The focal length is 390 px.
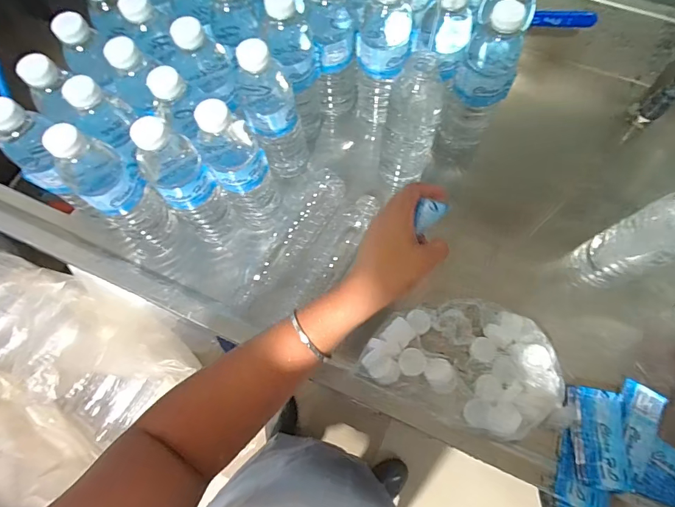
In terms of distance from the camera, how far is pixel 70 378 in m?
0.847

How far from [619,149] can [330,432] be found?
1.061 meters

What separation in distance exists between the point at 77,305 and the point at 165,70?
2.332 feet

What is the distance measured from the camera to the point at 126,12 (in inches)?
16.51

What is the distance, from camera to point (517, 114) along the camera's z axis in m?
0.752

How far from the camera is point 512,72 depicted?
443 millimetres

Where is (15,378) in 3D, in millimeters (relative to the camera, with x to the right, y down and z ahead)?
(-695, 270, 847)

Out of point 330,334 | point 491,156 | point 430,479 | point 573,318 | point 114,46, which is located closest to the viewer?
point 330,334

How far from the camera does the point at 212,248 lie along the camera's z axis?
54.7cm

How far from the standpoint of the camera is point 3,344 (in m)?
0.872

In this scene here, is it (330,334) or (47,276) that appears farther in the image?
(47,276)

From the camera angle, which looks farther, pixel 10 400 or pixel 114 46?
pixel 10 400

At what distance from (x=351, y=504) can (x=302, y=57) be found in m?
0.476

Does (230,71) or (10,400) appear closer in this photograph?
(230,71)

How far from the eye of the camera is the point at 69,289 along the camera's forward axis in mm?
860

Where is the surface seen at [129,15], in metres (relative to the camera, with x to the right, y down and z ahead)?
(-0.223, -0.255, 0.421)

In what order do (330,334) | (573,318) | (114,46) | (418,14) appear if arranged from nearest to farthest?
1. (330,334)
2. (114,46)
3. (418,14)
4. (573,318)

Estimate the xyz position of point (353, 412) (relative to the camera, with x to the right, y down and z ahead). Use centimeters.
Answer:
(5.2, 50.6, 124.7)

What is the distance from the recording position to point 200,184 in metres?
0.436

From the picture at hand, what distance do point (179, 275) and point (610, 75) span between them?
0.715m

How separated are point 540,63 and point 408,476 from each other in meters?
1.138

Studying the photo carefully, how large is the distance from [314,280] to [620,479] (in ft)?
1.283

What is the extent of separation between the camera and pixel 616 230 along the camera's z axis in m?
0.422
